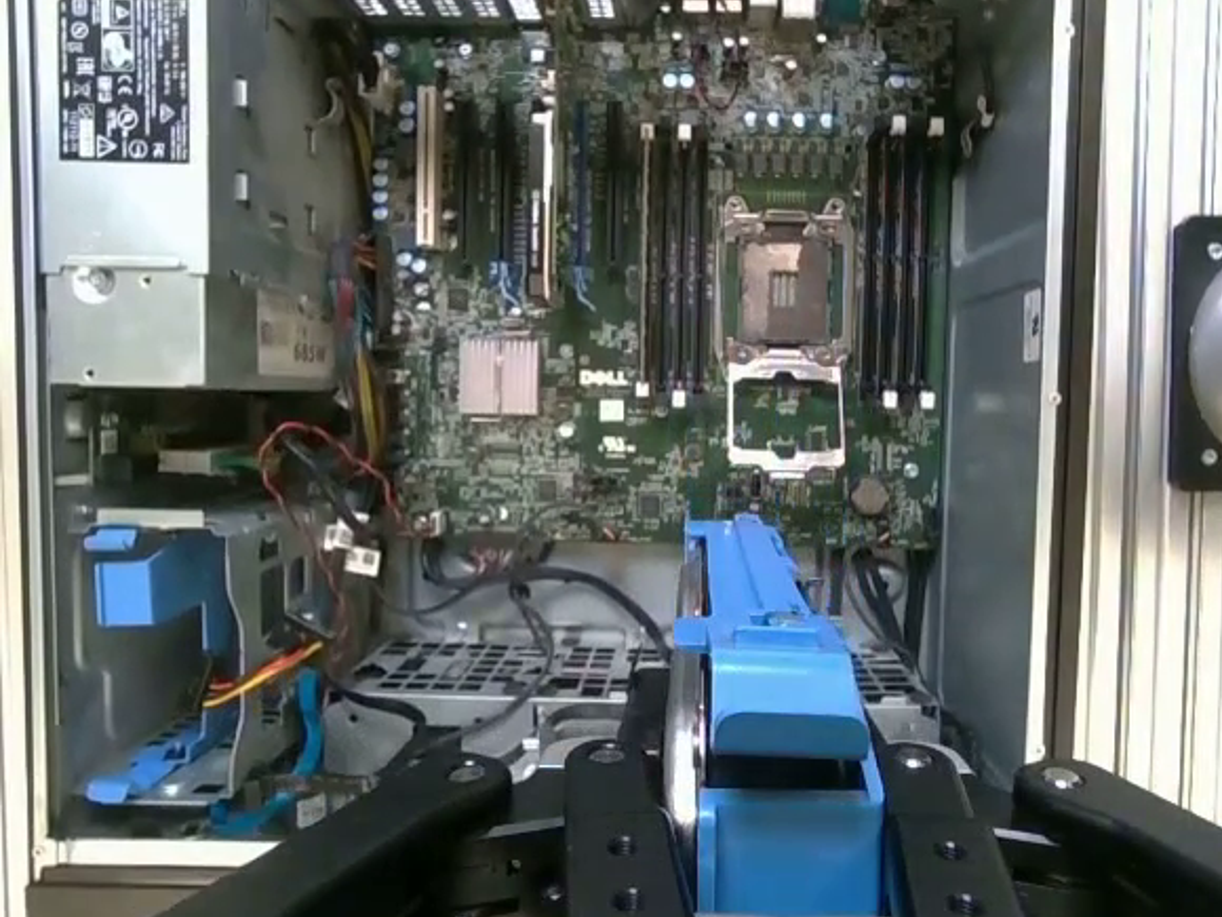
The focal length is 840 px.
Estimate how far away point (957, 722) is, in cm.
43.0
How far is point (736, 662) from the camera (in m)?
0.110
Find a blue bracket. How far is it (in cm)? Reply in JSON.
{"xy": [152, 576], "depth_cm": 34.3}
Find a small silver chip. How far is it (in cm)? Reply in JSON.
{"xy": [498, 365], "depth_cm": 46.5}
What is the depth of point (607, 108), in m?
0.460
